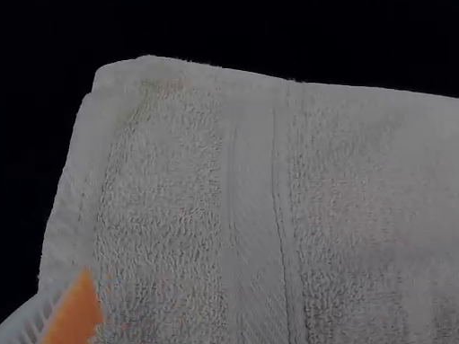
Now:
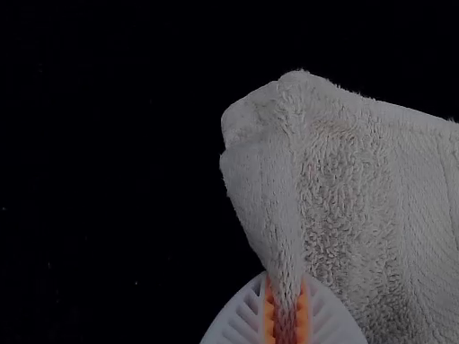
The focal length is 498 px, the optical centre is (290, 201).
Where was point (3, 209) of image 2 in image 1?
out of view
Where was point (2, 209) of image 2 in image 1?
out of view
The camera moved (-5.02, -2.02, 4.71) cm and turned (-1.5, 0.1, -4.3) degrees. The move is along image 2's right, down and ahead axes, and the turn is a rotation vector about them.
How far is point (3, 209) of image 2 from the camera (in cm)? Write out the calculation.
Same point in image 1: out of view, so can't triangulate
Estimated depth ≈ 10.1 cm
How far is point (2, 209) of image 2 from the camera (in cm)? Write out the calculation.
Same point in image 1: out of view, so can't triangulate
Estimated depth ≈ 10.1 cm
